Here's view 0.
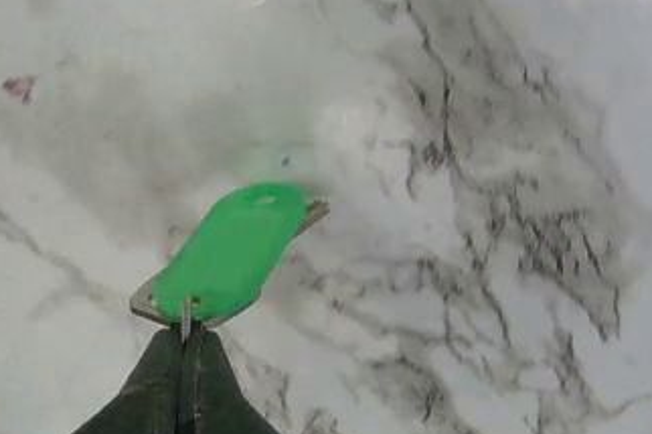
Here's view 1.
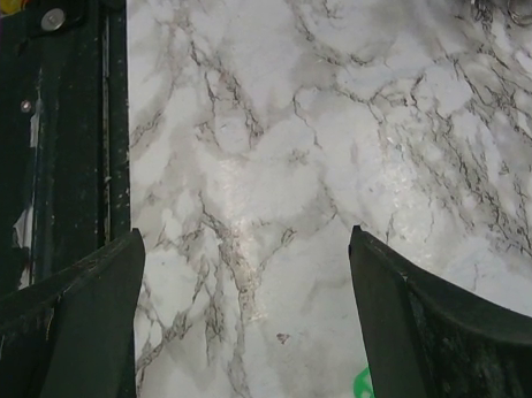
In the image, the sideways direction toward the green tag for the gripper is right.
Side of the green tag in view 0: left.
